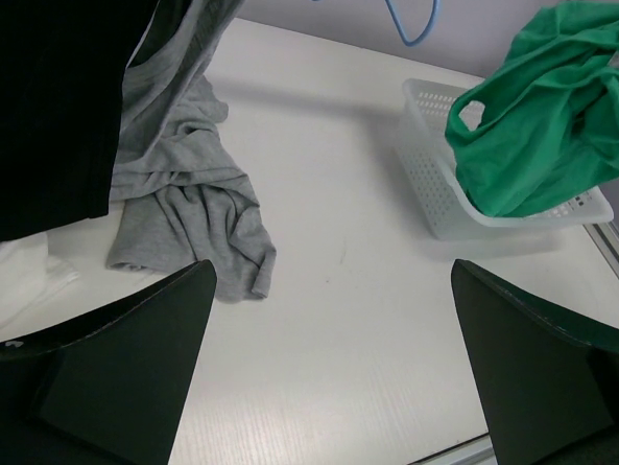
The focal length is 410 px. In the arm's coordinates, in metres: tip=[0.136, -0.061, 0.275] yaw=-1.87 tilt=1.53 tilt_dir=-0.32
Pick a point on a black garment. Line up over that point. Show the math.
Black garment: pixel (75, 20)
Going straight down, the gripper lands at: (209, 414)
Offset right in the picture ≈ -0.141 m
Offset up in the picture ≈ 0.156 m
Picture right, in the arm's axes = (cos(yaw), sin(yaw)) = (cos(-1.87), sin(-1.87)) = (-0.295, -0.956)
Picture up, in the arm's axes = (-sin(yaw), cos(yaw)) = (0.956, -0.295)
Move = offset right × picture right + offset up × picture up = -0.141 × (-0.295, -0.956) + 0.156 × (0.956, -0.295) = (0.191, 0.089) m
Target = tip + move = (0.136, -0.061) + (0.191, 0.089) = (0.327, 0.028) m
Length of the move = √(0.191² + 0.089²) = 0.211 m
Lined up before moving (within 0.02 m)? 0.211 ≥ 0.02, so no
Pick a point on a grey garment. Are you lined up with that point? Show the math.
Grey garment: pixel (191, 211)
Going straight down, the gripper lands at: (209, 414)
Offset right in the picture ≈ -0.056 m
Offset up in the picture ≈ 0.181 m
Picture right, in the arm's axes = (cos(yaw), sin(yaw)) = (cos(-1.87), sin(-1.87)) = (-0.295, -0.956)
Picture up, in the arm's axes = (-sin(yaw), cos(yaw)) = (0.956, -0.295)
Move = offset right × picture right + offset up × picture up = -0.056 × (-0.295, -0.956) + 0.181 × (0.956, -0.295) = (0.190, 0.000) m
Target = tip + move = (0.136, -0.061) + (0.190, 0.000) = (0.326, -0.061) m
Length of the move = √(0.190² + 0.000²) = 0.190 m
Lined up (within 0.02 m)? 0.190 ≥ 0.02, so no
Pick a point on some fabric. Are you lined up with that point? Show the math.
Fabric: pixel (571, 122)
Going straight down, the gripper lands at: (209, 414)
Offset right in the picture ≈ 0.300 m
Offset up in the picture ≈ 0.273 m
Picture right, in the arm's axes = (cos(yaw), sin(yaw)) = (cos(-1.87), sin(-1.87)) = (-0.295, -0.956)
Picture up, in the arm's axes = (-sin(yaw), cos(yaw)) = (0.956, -0.295)
Move = offset right × picture right + offset up × picture up = 0.300 × (-0.295, -0.956) + 0.273 × (0.956, -0.295) = (0.172, -0.367) m
Target = tip + move = (0.136, -0.061) + (0.172, -0.367) = (0.308, -0.428) m
Length of the move = √(0.172² + (-0.367)²) = 0.405 m
Lined up (within 0.02 m)? 0.405 ≥ 0.02, so no
